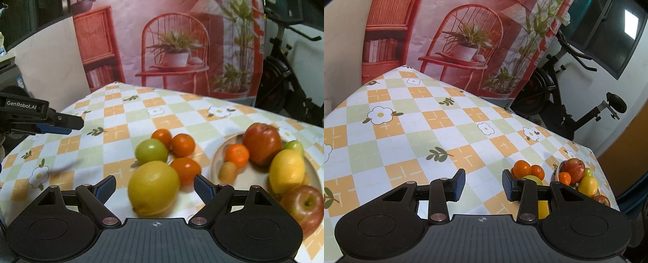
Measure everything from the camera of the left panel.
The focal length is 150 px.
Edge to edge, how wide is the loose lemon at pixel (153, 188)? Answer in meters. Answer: Around 0.060 meters across.
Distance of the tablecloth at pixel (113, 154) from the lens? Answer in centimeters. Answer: 26.1 centimeters from the camera.
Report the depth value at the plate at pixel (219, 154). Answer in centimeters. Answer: Looks like 20.5 centimeters.
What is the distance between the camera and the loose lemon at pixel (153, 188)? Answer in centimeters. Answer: Somewhere near 14.7 centimeters.
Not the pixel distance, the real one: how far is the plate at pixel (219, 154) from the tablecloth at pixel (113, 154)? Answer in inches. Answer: That's roughly 6.9 inches.
